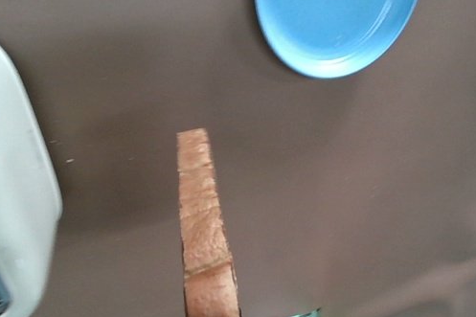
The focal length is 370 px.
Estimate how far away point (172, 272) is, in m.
0.538
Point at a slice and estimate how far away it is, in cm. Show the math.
Location: (206, 255)
Edge pixels: (183, 269), (233, 265)
Apparent size = √((233 - 183)² + (269 - 265)²) = 50 px
Real size ≈ 1.7 cm
Depth = focal length × real size / apparent size = 370 × 1.7 / 50 = 12.6 cm
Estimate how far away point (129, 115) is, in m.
0.407
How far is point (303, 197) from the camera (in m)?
0.549
